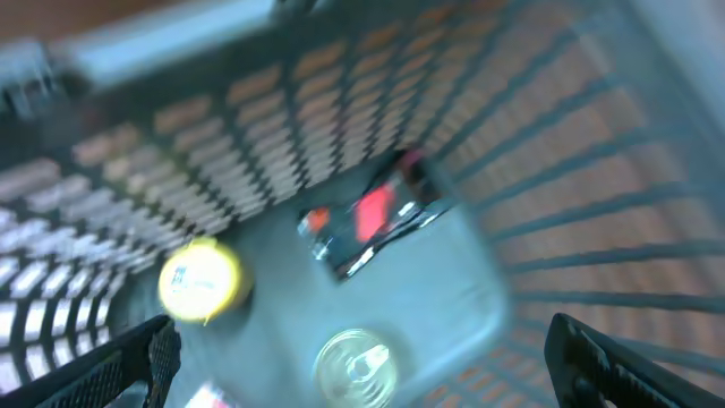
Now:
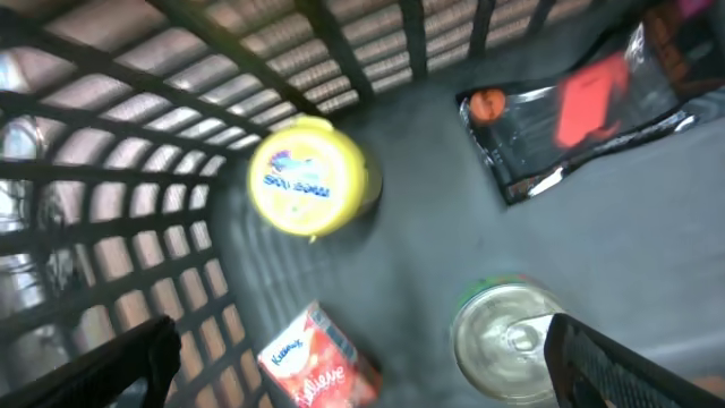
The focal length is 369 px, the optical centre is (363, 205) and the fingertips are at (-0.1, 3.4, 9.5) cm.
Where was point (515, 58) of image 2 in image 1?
[329, 189]
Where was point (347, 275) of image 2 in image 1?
[235, 354]
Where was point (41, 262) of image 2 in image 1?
out of view
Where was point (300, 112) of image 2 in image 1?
[190, 235]
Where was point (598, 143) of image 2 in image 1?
[382, 236]
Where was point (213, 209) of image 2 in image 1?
[115, 316]
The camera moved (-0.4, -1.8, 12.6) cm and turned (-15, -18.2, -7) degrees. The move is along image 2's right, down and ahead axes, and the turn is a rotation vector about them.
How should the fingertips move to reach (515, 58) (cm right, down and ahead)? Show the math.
In image 1: (329, 189)
Lens distortion: small
Corrected for the turn = (329, 189) rotated by (15, 18.2, 7) degrees = (458, 90)
Parallax in x = 458 - 515 = -57 px
Pixels from centre = 458 - 363 = 95 px
Depth = (focal length × move right - pixels from centre × move ahead) / parallax = (369 × (-0.4) - 95 × 12.6) / (-57) = (-147.6 - 1197) / (-57) = -1344.6 / (-57) = 23.6 cm
Right of the camera = (x - centre x) × depth / focal length = (515 - 363) × 23.6 / 369 = 9.7 cm
Down from the camera = (y - centre y) × depth / focal length = (58 - 205) × 23.6 / 369 = -9.4 cm
From the fingertips = (right, down, depth) - fingertips = (9.7, -9.4, 23.6) - (-0.1, 3.4, 9.5) = (9.8, -12.8, 14.1) cm
Between the fingers? no
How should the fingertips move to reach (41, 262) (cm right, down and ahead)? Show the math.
In image 1: out of view, so can't triangulate
Depth ≈ 16.1 cm
Right of the camera ≈ -14.3 cm
Down from the camera ≈ 2.5 cm
From the fingertips = (right, down, depth) - fingertips = (-14.3, 2.5, 16.1) - (-0.1, 3.4, 9.5) = (-14.2, -0.9, 6.6) cm
Between the fingers? no
